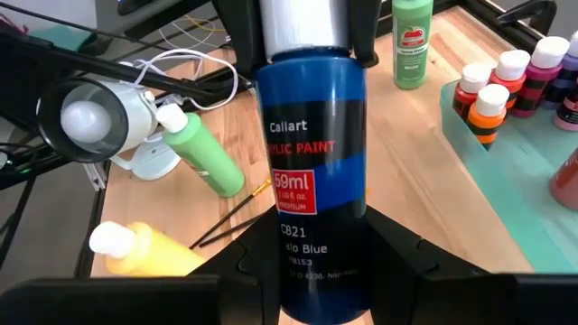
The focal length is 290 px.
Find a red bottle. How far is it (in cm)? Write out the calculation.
Pixel: (476, 71)
Opposite edges: (460, 115), (480, 63)
Size in the image = √((480 − 460)² + (115 − 63)²) = 56 px
Actual size ≈ 6.1 cm
Depth = focal length × actual size ÷ size in the image = 290 × 6.1 ÷ 56 = 31.6 cm
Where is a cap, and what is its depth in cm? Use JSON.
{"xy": [553, 46], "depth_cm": 31.0}
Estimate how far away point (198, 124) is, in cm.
34.5
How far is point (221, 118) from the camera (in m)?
0.549
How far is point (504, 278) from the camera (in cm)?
3.8
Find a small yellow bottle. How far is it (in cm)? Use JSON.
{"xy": [143, 253], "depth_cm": 26.2}
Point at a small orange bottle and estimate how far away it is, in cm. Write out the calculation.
Pixel: (486, 116)
Opposite edges: (477, 137), (498, 84)
Size in the image = √((498 − 477)² + (137 − 84)²) = 57 px
Actual size ≈ 6.1 cm
Depth = focal length × actual size ÷ size in the image = 290 × 6.1 ÷ 57 = 31.0 cm
